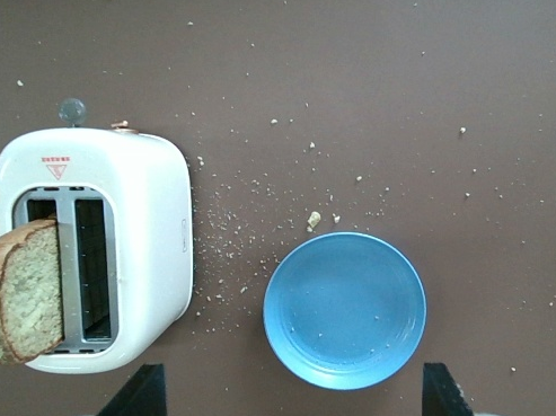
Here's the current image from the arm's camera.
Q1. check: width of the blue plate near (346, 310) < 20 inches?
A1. yes

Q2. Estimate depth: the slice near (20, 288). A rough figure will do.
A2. 34 centimeters

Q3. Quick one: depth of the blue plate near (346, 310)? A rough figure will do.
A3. 55 centimeters

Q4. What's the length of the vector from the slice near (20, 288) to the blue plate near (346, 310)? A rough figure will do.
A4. 34 centimeters

